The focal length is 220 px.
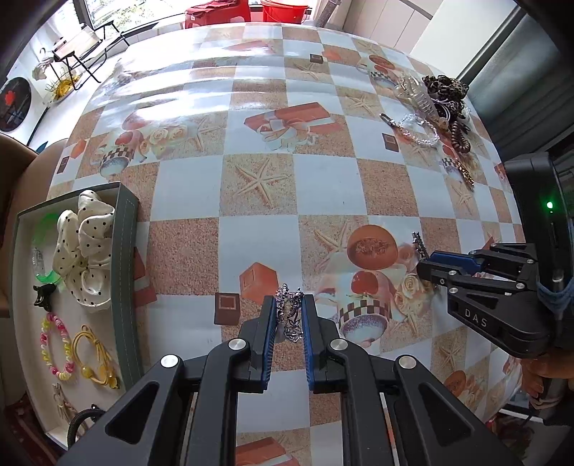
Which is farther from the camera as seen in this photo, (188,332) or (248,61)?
(248,61)

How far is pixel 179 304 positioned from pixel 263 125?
188mm

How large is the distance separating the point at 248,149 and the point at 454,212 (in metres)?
0.250

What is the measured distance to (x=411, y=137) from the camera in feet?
0.765

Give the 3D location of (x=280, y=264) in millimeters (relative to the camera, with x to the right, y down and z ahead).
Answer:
(-8, 15, 176)

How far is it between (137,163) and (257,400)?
250 millimetres

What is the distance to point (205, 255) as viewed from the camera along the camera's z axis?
0.555ft

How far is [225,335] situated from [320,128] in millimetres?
219

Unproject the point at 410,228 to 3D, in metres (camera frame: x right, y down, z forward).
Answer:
(0.122, -0.017, 0.201)

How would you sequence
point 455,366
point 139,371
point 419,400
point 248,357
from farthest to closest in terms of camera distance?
point 455,366 > point 139,371 > point 248,357 > point 419,400

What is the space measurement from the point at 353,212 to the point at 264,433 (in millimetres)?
218

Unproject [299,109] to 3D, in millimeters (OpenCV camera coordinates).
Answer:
(11, -153, 216)

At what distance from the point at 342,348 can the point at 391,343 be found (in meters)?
0.129

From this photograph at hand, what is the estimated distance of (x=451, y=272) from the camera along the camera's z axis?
0.142 m

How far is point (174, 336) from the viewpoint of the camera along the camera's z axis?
151mm

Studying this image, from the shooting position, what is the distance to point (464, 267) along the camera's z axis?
0.501 feet

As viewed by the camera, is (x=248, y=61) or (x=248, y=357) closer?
(x=248, y=357)

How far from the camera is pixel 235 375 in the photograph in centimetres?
6.8

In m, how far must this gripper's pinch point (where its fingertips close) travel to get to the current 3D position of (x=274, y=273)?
0.046

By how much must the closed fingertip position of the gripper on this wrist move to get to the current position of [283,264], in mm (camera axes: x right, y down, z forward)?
(-5, -20, 46)

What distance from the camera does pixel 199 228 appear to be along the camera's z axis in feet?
0.569

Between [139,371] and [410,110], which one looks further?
[410,110]

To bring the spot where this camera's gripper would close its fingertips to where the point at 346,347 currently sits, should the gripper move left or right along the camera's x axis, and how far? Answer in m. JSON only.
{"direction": "right", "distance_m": 0.023}

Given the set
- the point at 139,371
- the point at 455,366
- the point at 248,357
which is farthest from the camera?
the point at 455,366

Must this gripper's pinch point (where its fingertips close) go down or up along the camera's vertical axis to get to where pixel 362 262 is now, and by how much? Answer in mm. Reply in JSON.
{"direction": "up", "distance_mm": 20}

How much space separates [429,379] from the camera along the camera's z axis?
5.4 cm

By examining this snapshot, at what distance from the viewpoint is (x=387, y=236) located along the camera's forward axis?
195mm
